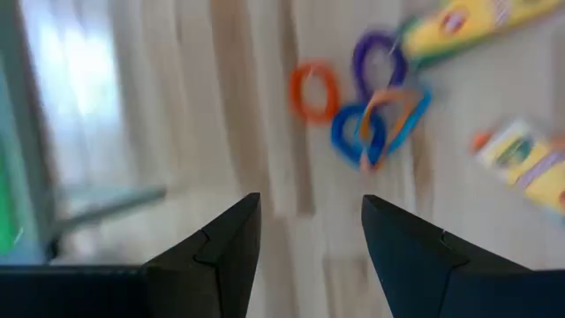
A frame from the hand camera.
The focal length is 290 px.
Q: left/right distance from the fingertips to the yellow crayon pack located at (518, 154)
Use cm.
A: right by 15 centimeters
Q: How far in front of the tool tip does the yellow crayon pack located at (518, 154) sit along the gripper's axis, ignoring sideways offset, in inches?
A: 4 inches
